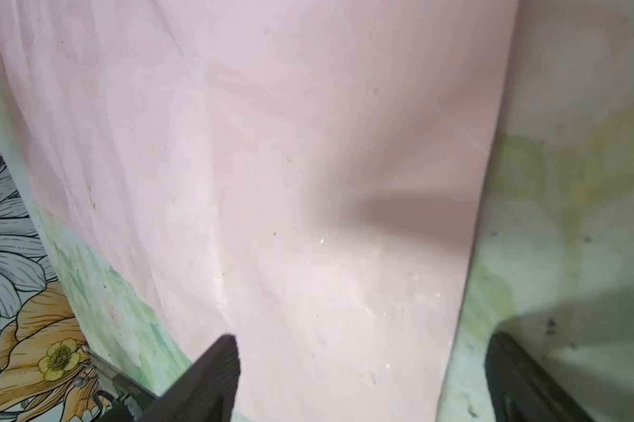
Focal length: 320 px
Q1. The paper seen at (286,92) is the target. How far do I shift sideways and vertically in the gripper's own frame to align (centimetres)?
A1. Go 2.6 cm to the left and 6.0 cm up.

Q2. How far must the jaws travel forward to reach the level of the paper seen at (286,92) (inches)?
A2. Roughly 2.0 in.

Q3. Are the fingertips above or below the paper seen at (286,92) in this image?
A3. In the image, the fingertips are below the paper seen at (286,92).

